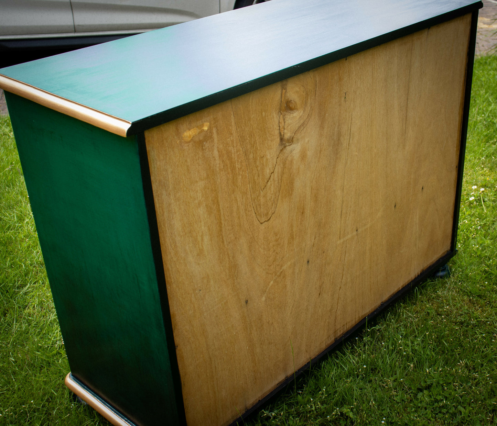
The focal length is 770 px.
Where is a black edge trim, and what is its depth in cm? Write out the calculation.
Location: (464, 129)
Endpoints: (453, 249), (474, 11)
Size in the image = √((474 − 453)² + (249 − 11)²) = 239 px
Actual size ≈ 63.0 cm
Depth = focal length × actual size ÷ size in the image = 770 × 63.0 ÷ 239 = 203.0 cm
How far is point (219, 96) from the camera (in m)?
1.360
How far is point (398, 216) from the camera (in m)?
1.923
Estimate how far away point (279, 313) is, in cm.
167.2
